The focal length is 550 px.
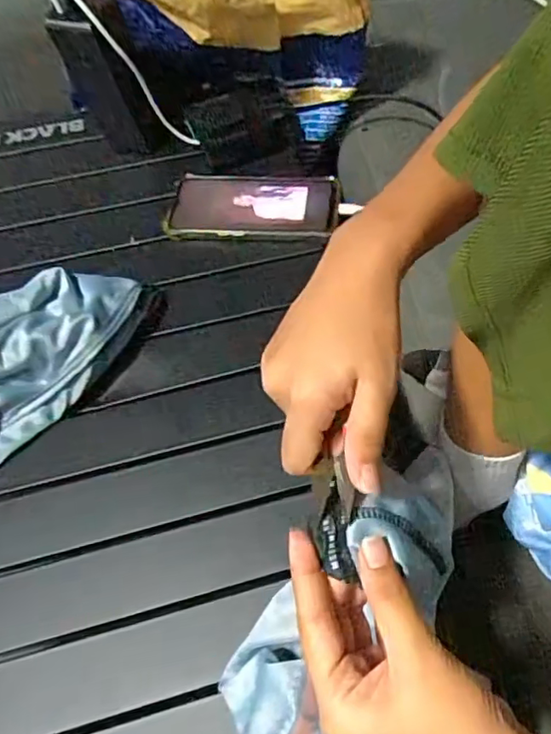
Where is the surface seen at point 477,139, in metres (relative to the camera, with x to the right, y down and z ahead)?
(0.085, -0.092, 0.218)

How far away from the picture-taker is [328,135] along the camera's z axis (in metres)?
0.692

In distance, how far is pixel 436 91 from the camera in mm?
698

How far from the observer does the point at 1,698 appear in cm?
38.7

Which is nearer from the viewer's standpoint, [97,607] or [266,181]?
[97,607]

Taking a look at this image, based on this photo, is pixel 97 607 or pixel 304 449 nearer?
pixel 304 449

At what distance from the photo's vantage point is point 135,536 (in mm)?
428

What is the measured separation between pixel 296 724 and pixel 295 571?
0.386 feet

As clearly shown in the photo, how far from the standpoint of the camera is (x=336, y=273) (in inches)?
11.47

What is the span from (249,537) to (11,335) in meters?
0.244

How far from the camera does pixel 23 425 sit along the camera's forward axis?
48.8 cm

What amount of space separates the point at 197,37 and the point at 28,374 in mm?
379

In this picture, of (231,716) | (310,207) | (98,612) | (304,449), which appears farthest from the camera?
(310,207)

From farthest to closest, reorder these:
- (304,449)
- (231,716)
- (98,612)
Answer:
1. (98,612)
2. (231,716)
3. (304,449)

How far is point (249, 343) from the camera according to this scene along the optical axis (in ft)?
1.670

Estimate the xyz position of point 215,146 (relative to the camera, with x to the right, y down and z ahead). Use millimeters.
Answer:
(-47, -225, 627)

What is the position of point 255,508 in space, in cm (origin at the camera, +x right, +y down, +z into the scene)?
(-0.7, 10.8, 41.5)

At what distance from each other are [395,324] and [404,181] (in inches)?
3.50

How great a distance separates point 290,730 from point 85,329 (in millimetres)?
334

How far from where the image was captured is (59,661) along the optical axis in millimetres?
391

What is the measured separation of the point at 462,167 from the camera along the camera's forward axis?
228 mm

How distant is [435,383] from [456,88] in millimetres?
446

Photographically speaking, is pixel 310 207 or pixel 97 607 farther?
pixel 310 207
